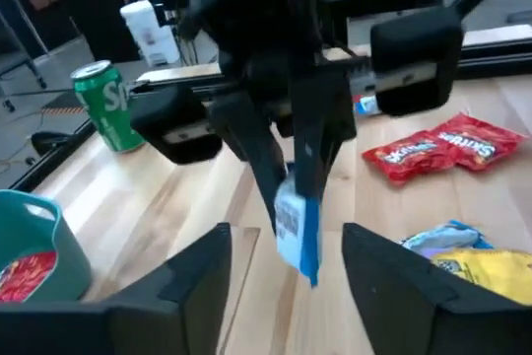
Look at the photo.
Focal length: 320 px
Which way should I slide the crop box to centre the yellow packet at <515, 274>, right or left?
right
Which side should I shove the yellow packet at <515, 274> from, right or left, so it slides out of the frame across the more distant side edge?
right
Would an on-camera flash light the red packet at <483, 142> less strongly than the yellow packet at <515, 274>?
yes
